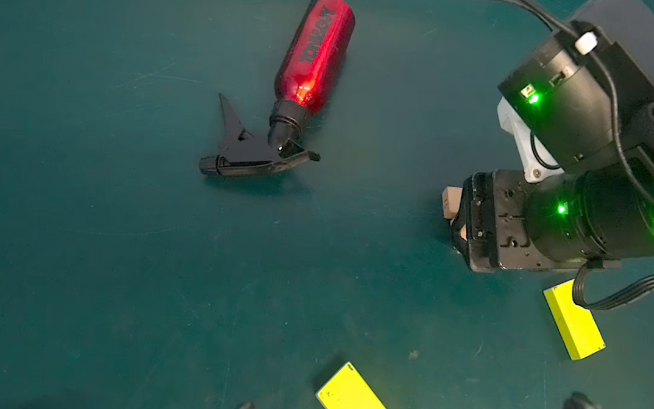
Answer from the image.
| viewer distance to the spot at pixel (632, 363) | 13 inches |
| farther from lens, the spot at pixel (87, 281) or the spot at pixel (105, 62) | The spot at pixel (105, 62) |
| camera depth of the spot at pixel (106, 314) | 12 inches |
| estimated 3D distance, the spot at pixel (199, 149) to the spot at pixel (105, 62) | 4 inches |
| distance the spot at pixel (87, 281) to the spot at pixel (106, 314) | 1 inch |
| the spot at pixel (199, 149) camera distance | 14 inches |
